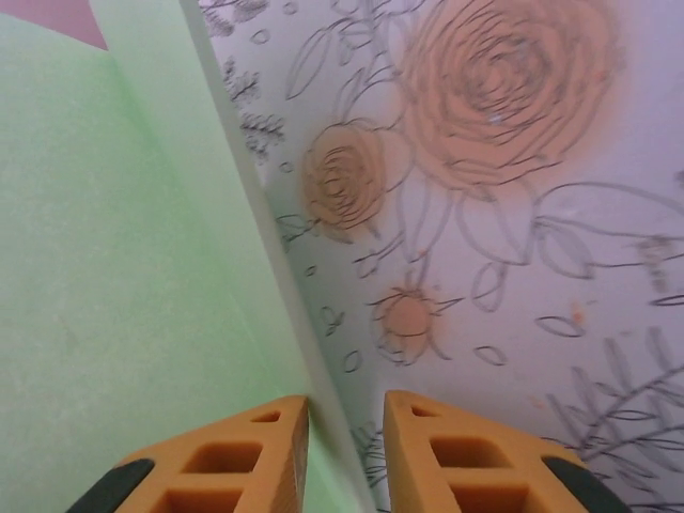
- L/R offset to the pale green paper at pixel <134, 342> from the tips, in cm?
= left 5
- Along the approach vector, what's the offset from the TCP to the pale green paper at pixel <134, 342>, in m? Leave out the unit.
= 0.01
